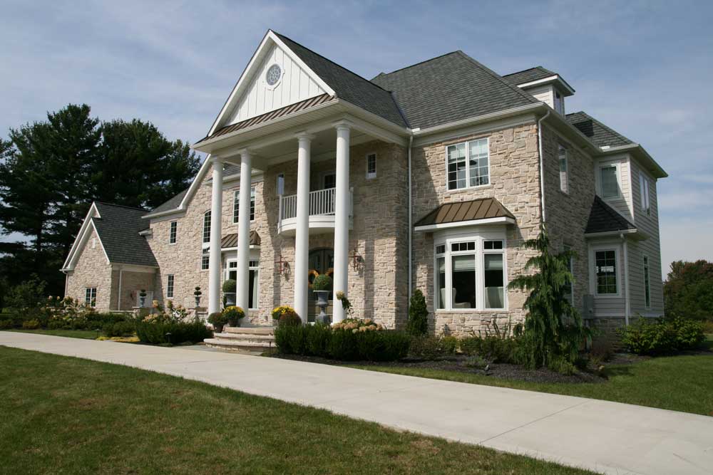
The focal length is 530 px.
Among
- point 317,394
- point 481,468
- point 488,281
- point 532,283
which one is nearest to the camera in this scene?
point 481,468

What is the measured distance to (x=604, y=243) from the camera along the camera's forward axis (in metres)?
18.2

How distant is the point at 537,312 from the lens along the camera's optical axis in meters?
10.8

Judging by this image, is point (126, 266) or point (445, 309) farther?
point (126, 266)

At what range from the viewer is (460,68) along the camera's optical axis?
19.8 m

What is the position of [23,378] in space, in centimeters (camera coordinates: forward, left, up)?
(932, 580, -246)

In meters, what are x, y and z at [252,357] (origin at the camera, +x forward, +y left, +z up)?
(13.23, 2.57, -2.96)

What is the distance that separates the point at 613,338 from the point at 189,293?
1981cm

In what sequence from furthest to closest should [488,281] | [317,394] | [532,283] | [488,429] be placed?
[488,281]
[532,283]
[317,394]
[488,429]

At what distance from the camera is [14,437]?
19.7ft

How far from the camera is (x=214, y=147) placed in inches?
787

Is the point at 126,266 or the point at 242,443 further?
the point at 126,266

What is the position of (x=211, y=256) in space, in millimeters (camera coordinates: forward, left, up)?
(20094, 5453, -697)

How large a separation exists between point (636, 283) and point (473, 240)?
23.3ft

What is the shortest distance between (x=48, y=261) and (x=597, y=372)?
147 ft

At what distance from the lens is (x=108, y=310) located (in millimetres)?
28250

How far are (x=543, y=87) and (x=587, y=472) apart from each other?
16.4 metres

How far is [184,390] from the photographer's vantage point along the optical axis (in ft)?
26.9

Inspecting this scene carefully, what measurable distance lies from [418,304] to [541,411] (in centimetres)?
896

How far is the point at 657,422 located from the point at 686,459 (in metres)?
1.60

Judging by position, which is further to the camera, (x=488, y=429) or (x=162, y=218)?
(x=162, y=218)

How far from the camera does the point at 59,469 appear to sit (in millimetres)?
5102

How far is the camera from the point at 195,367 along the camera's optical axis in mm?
10914
